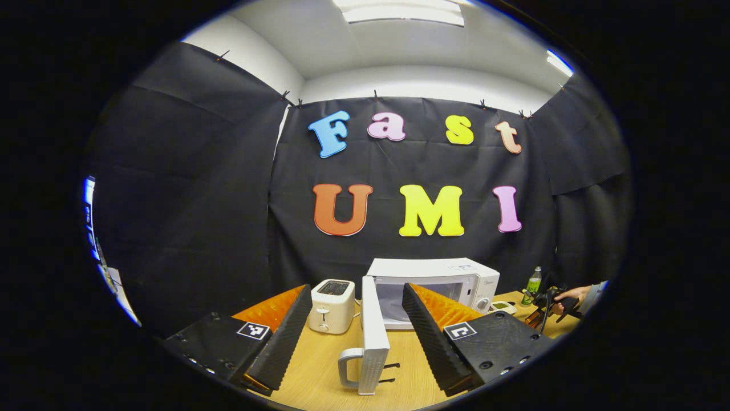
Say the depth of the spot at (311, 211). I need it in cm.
91.8
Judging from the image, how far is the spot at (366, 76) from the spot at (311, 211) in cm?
176.7
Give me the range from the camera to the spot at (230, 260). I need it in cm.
66.0
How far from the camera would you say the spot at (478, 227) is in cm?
80.5
